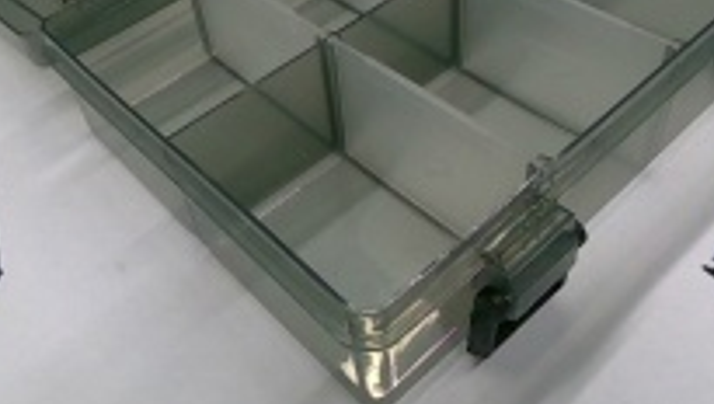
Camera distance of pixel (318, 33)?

184 mm.

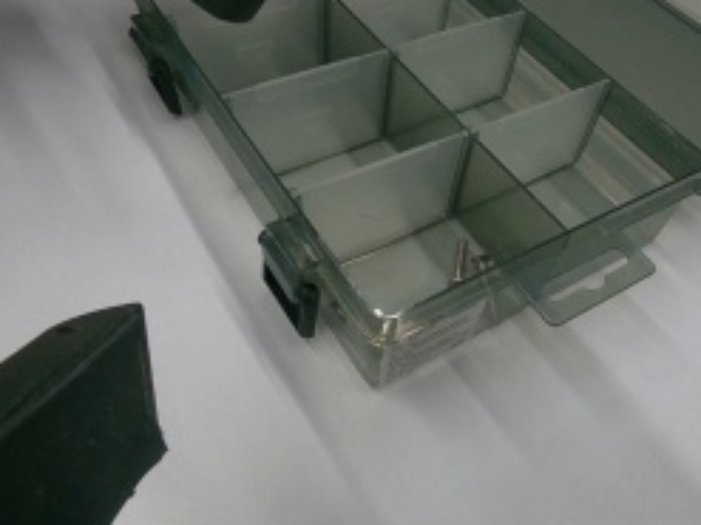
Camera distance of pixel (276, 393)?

186 mm.

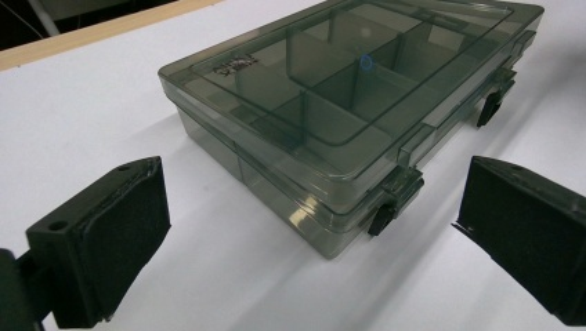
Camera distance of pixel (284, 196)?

139 mm.

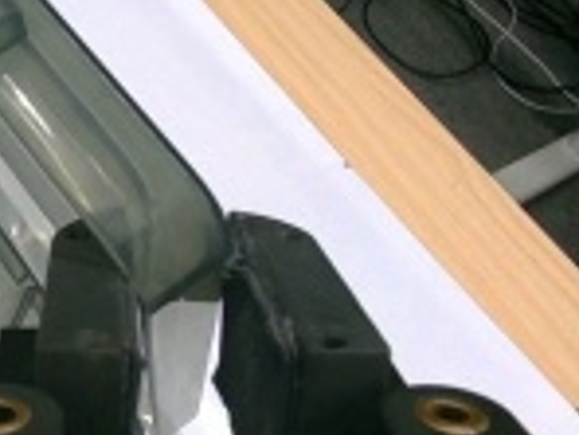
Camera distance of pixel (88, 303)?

79 mm.

